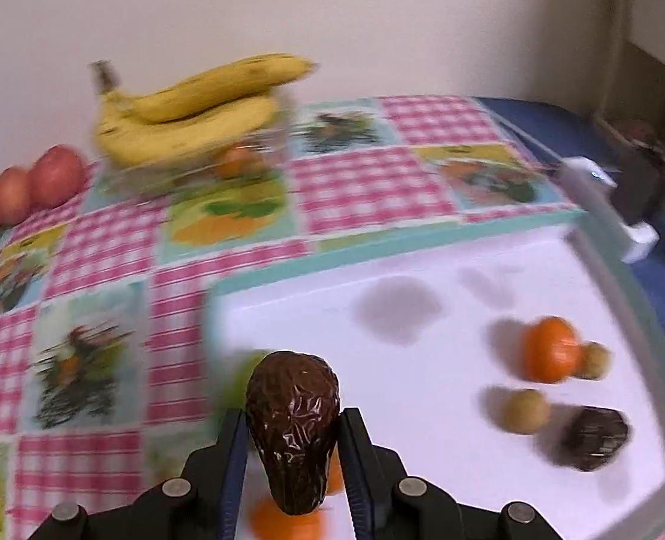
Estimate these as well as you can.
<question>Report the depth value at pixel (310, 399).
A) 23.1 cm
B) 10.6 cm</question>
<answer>B</answer>
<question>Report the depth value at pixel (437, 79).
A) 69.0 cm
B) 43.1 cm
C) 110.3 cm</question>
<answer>B</answer>
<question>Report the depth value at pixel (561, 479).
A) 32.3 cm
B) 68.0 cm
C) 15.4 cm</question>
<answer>C</answer>
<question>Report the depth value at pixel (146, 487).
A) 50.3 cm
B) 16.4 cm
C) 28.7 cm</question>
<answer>B</answer>
